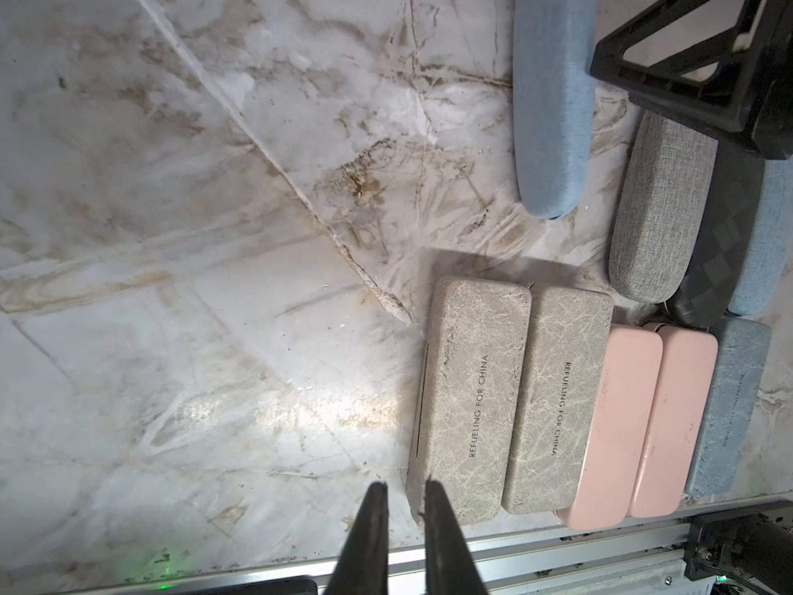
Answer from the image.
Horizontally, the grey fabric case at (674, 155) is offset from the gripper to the right.
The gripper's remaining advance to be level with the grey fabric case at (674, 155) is 20.3 centimetres.
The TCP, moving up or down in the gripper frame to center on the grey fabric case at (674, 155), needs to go 7.2 centimetres up.
